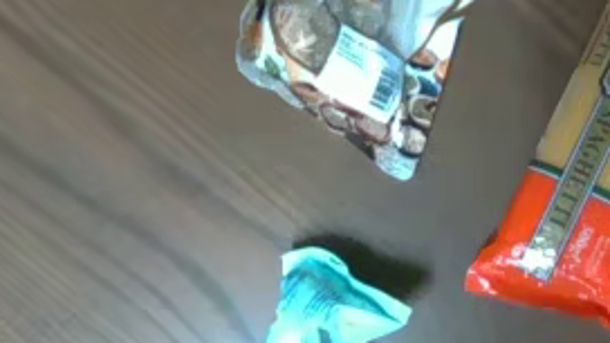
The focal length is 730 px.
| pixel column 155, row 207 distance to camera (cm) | 44.9 |
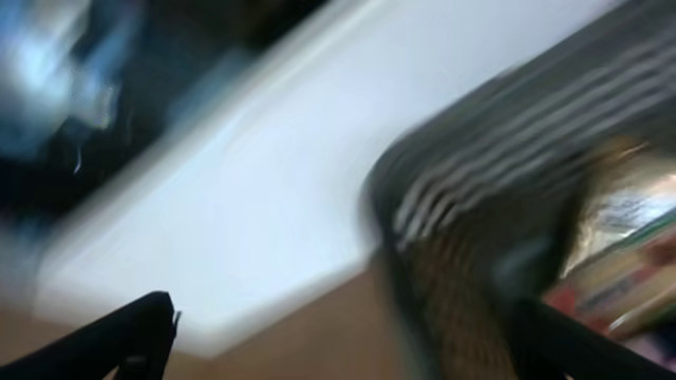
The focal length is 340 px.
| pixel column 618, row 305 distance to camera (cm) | 31.8 |
